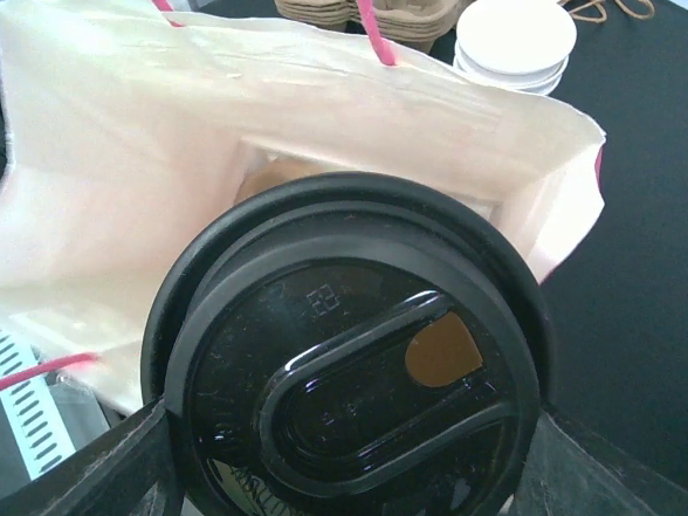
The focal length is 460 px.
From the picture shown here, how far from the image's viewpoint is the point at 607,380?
1.209 feet

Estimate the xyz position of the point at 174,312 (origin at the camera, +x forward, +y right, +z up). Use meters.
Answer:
(0.099, -0.037, -0.012)

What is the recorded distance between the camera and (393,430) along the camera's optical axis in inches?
3.59

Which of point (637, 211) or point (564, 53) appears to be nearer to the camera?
point (564, 53)

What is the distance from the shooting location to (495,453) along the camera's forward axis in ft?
0.260

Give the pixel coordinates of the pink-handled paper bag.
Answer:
[130,155]

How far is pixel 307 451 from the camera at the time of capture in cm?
9.1

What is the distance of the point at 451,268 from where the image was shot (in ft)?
0.270

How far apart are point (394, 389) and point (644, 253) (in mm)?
419

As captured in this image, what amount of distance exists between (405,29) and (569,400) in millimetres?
399

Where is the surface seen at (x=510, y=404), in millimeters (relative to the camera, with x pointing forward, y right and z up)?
(86, 31, -28)

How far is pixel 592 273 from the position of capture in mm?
411

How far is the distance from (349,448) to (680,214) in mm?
469

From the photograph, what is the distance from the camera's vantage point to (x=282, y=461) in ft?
0.285

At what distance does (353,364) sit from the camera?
8.8cm

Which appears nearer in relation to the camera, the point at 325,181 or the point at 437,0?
the point at 325,181

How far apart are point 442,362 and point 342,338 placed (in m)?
0.020

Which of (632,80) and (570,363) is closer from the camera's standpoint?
(570,363)
